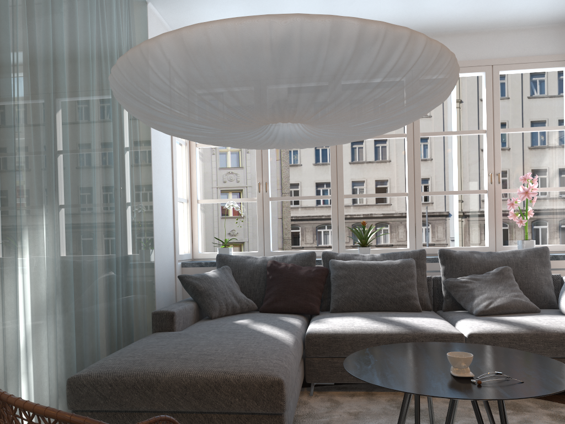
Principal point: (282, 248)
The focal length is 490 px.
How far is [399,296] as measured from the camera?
3.54 metres

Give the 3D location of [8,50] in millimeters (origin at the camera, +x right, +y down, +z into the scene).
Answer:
(-1174, -847, 2086)

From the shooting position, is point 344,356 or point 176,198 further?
point 176,198

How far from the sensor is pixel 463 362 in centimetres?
174

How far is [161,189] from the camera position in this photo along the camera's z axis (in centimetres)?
386

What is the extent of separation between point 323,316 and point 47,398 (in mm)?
1826

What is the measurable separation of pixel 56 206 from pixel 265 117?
4.00 feet

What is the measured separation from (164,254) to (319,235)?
5693cm

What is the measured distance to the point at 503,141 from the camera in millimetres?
49688

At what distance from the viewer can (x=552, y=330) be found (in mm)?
2857

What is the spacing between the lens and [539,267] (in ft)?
12.0

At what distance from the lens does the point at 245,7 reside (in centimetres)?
378

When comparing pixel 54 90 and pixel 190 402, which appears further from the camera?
pixel 54 90

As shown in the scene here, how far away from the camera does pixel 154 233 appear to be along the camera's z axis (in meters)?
3.69

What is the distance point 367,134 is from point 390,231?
56383 mm

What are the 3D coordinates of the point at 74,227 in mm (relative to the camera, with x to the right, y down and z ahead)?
(-1100, -111, 2582)

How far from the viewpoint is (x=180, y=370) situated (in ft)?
7.00

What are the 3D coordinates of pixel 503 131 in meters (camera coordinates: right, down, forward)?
(1.95, -1.03, 4.30)

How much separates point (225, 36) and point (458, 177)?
5426 centimetres

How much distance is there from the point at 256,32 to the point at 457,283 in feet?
8.71

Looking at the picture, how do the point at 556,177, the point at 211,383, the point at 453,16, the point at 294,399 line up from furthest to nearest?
the point at 556,177
the point at 453,16
the point at 294,399
the point at 211,383

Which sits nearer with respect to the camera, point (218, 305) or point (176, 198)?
point (218, 305)

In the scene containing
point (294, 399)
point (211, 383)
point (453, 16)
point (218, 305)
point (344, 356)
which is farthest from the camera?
point (453, 16)
